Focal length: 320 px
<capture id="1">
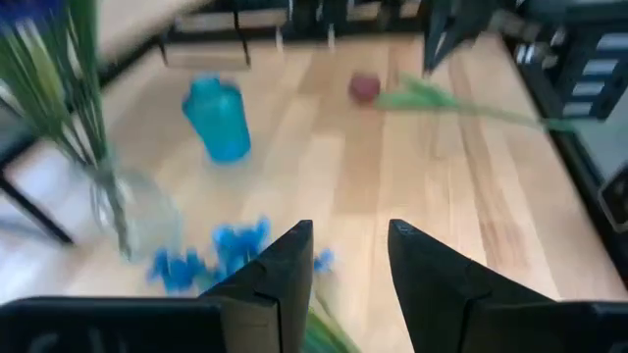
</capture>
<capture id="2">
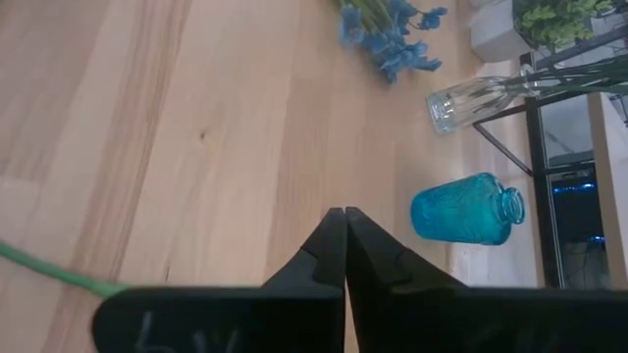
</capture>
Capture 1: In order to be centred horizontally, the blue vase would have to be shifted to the right.
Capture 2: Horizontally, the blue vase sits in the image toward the right.
